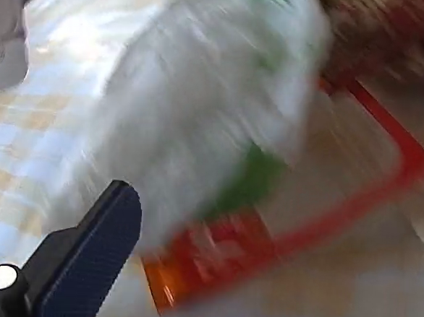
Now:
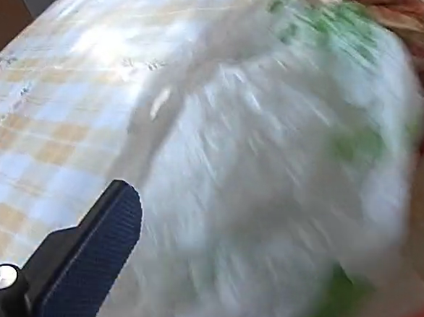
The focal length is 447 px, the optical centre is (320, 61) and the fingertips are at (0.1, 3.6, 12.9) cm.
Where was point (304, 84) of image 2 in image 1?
[240, 23]
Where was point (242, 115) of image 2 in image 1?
[192, 47]
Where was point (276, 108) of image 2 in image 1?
[218, 39]
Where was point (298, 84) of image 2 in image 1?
[236, 23]
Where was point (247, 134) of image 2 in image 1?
[192, 52]
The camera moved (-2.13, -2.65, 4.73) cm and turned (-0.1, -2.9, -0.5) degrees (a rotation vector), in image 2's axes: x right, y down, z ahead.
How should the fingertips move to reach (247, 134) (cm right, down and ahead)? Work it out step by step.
Match in image 1: (192, 52)
Lens distortion: small
With the camera's turn undone = (192, 52) rotated by (0.1, 2.9, 0.5) degrees = (216, 50)
Disparity in y = 50 − 134 = -84 px
Pixels from centre = 50 − 61 = -11 px
Depth = (focal length × move down − pixels from centre × move ahead) ÷ disparity = (447 × (-2.65) − (-11) × 4.73) ÷ (-84) = (-1184.55 − (-52.03)) ÷ (-84) = -1132.52 ÷ (-84) = 13.5 cm
Right of the camera = (x − centre x) × depth ÷ focal length = (247 − 320) × 13.5 ÷ 447 = -2.2 cm
Down from the camera = (y − centre y) × depth ÷ focal length = (134 − 61) × 13.5 ÷ 447 = 2.2 cm
From the fingertips = (right, down, depth) − fingertips = (-2.2, 2.2, 13.5) − (0.1, 3.6, 12.9) = (-2.3, -1.4, 0.6) cm
Would the fingertips close on that exact spot? maybe
